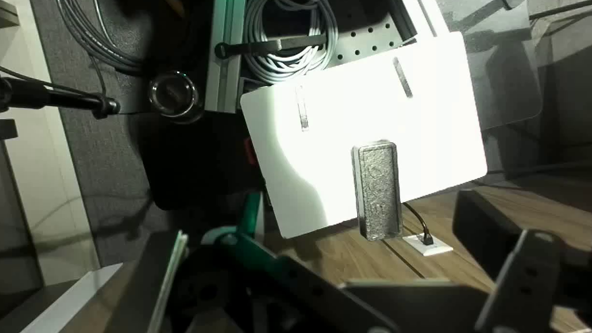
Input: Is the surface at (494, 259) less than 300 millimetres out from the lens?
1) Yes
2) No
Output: 1) Yes
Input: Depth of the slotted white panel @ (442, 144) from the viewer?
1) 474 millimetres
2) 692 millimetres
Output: 1) 474 millimetres
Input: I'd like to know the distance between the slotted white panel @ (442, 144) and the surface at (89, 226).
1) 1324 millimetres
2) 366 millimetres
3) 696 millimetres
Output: 1) 1324 millimetres
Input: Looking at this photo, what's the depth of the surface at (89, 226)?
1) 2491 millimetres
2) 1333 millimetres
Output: 2) 1333 millimetres
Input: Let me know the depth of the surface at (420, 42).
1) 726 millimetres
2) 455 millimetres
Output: 2) 455 millimetres
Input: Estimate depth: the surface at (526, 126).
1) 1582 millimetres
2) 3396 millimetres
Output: 1) 1582 millimetres
